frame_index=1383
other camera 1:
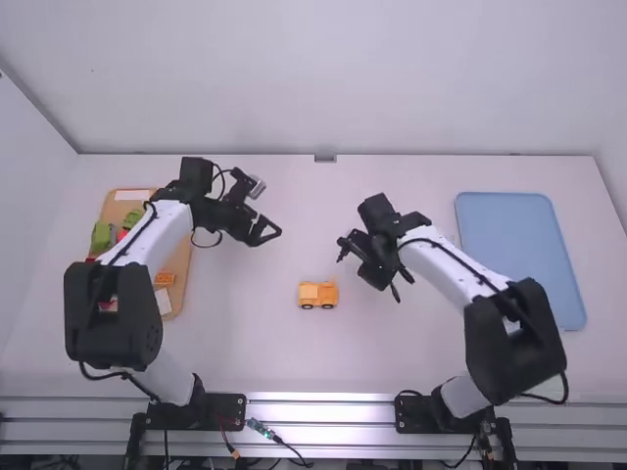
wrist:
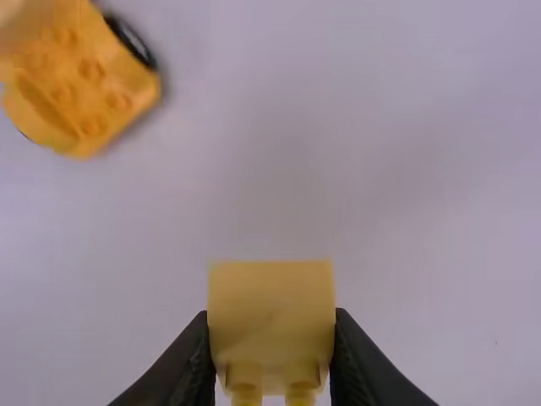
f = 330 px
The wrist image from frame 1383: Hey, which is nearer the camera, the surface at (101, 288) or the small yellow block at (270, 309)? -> The small yellow block at (270, 309) is the nearer one.
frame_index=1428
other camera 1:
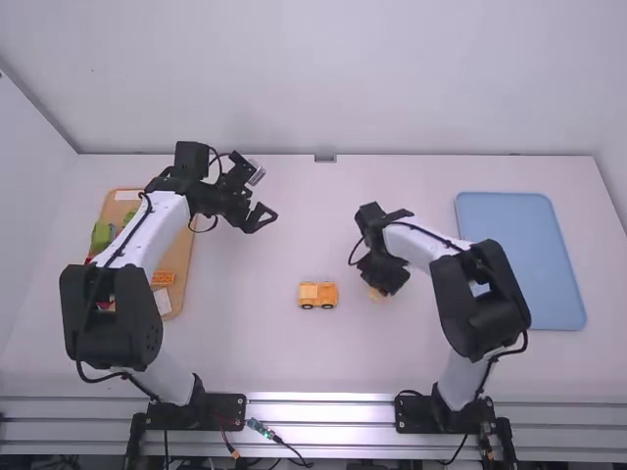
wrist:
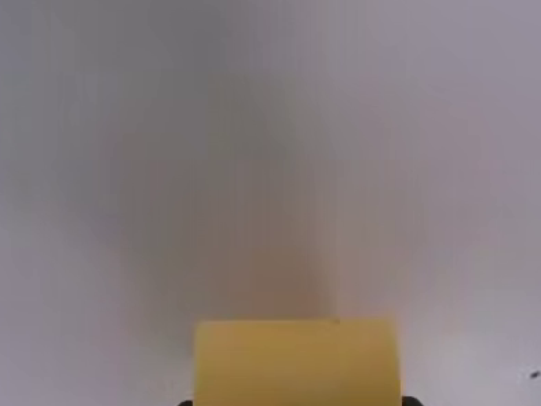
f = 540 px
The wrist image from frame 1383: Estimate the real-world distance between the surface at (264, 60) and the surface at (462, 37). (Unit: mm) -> roughly 93 mm
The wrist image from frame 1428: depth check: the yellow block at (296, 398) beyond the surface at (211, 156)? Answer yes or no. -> No
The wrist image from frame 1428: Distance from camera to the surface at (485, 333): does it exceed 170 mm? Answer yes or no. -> No
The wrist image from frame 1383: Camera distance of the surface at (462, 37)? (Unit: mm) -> Estimated at 152 mm.
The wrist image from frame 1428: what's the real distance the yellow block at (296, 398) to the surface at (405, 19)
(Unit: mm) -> It comes to 66 mm.
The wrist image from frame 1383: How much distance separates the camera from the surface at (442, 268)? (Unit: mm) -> Depth: 189 mm.
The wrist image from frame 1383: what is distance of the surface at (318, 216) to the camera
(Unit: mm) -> Close to 176 mm.
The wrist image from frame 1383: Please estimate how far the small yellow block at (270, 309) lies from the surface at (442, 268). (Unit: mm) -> About 147 mm.
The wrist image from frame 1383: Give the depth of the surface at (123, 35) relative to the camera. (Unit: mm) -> Its depth is about 132 mm.
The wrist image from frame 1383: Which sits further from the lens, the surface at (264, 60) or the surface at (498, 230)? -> The farther one is the surface at (498, 230).
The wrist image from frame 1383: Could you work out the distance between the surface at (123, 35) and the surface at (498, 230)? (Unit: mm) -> That's roughly 209 mm.
